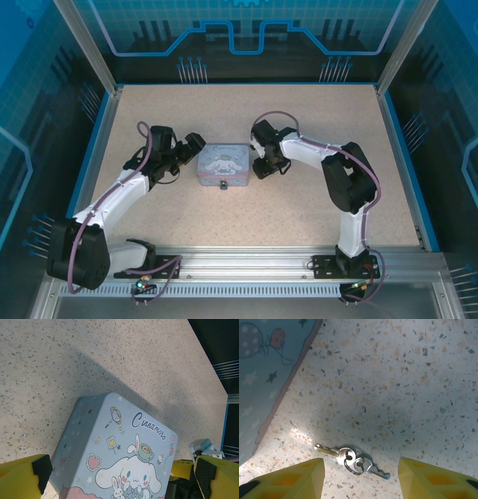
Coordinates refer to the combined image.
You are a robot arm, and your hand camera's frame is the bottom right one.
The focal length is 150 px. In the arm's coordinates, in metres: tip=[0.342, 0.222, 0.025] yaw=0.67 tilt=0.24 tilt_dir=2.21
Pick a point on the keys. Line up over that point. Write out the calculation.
Keys: at (350, 459)
Going straight down, the gripper lands at: (360, 453)
Error right in the picture ≈ -0.009 m
Error up in the picture ≈ -0.005 m
Picture right, in the arm's axes = (cos(yaw), sin(yaw)) = (cos(0.67), sin(0.67)) = (0.784, 0.621)
Picture up, in the arm's axes = (-sin(yaw), cos(yaw)) = (-0.621, 0.784)
Move = error right · picture right + error up · picture up = -0.009 · (0.784, 0.621) + (-0.005) · (-0.621, 0.784) = (-0.004, -0.010) m
Target = tip + move = (0.342, 0.222) + (-0.004, -0.010) = (0.338, 0.212) m
Length of the move = √((-0.004)² + (-0.010)²) = 0.011 m
Lined up before the move (within 0.02 m)? 0.011 < 0.02, so yes
